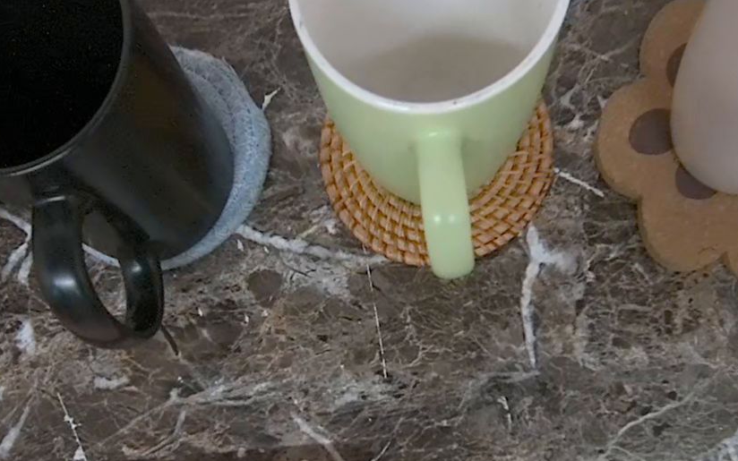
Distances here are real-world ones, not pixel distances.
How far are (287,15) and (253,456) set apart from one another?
0.198 meters

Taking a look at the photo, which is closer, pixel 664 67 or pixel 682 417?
pixel 682 417

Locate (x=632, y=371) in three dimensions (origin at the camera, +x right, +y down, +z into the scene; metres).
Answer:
(0.113, 0.057, 0.248)

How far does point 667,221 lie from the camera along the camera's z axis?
0.849 feet

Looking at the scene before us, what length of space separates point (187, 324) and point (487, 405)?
13.9cm

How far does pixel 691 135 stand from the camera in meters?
0.237

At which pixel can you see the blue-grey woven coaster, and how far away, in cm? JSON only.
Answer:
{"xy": [240, 155], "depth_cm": 28.9}

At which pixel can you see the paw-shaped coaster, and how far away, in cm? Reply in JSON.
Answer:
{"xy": [698, 223], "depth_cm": 25.7}

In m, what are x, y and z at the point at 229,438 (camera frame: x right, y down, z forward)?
(-0.061, 0.086, 0.259)

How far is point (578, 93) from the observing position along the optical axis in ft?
0.943

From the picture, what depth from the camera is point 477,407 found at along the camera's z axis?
0.251 metres

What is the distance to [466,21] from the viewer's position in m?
0.249

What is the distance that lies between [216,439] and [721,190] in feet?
0.780

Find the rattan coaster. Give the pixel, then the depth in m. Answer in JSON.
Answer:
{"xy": [511, 202], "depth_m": 0.270}

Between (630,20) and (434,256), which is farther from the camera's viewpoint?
(630,20)

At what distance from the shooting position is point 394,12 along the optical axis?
242 mm

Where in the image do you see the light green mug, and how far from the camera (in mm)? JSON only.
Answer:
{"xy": [426, 16], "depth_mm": 250}

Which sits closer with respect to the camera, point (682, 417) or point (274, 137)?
point (682, 417)

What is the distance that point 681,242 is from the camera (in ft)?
0.839

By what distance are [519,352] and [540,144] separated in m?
0.088

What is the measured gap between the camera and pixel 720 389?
0.242m
